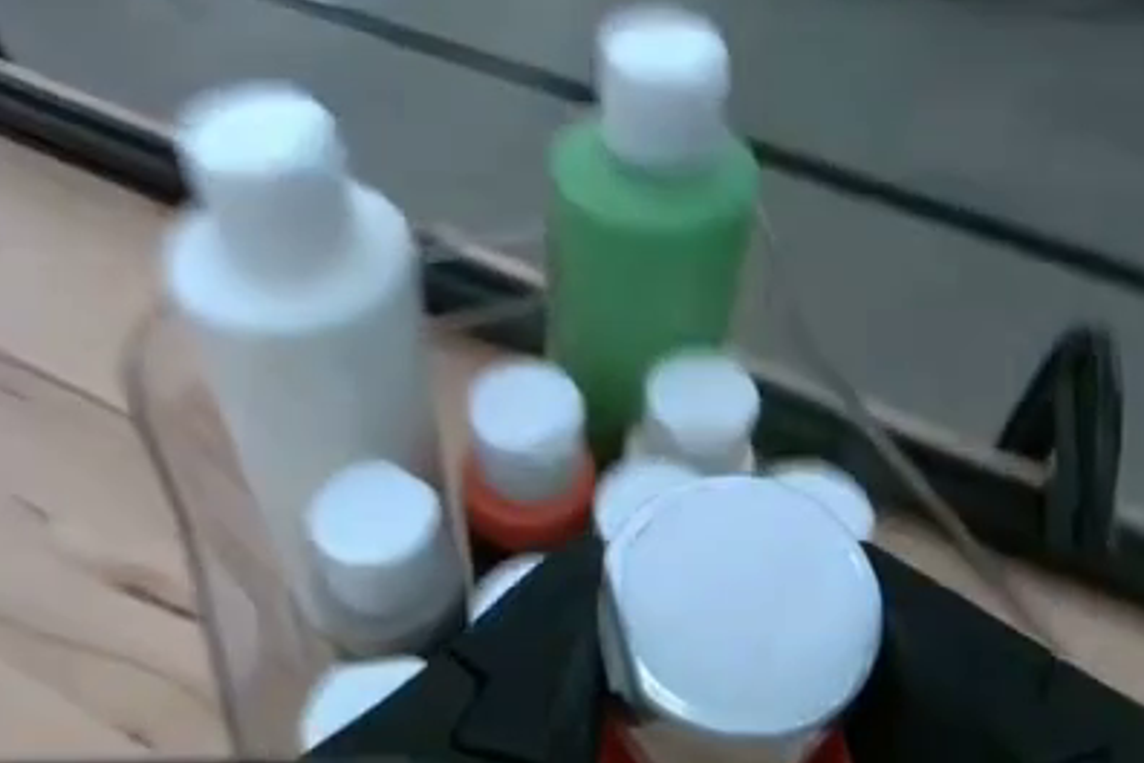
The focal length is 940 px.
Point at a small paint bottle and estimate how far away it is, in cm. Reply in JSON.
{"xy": [530, 472], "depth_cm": 21.8}
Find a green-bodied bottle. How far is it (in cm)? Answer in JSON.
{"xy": [651, 166], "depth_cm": 20.5}
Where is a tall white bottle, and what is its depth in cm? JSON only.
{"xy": [293, 252], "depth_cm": 17.7}
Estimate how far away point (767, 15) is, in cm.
234.9
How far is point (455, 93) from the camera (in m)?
2.05
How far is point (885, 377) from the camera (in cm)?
158.1
